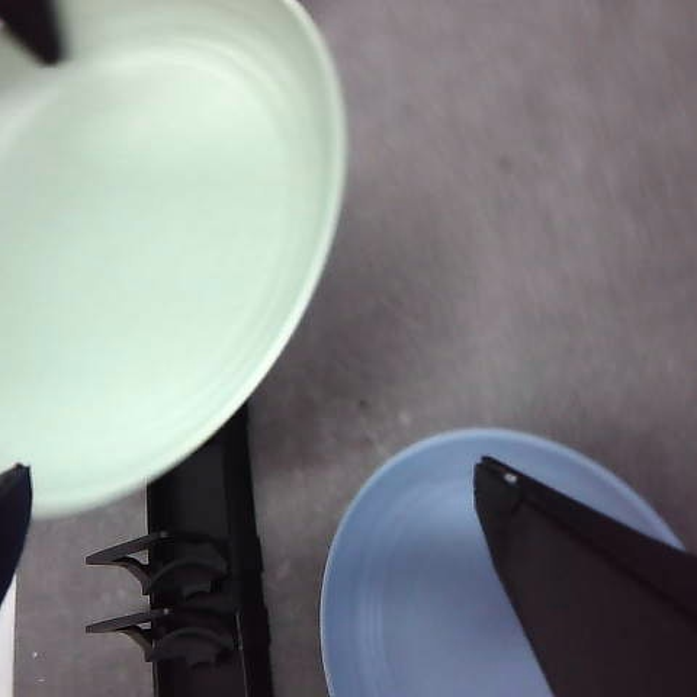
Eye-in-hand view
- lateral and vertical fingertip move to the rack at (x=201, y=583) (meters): left by 0.038, then down by 0.246
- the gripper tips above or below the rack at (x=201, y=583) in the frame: above
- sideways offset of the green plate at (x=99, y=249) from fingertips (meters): left by 0.067
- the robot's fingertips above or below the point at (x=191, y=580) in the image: above
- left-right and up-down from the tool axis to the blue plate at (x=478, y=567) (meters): right by 0.113, then down by 0.149
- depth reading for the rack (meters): 0.467
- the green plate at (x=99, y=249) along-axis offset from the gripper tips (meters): 0.165
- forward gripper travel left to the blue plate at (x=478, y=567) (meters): 0.161
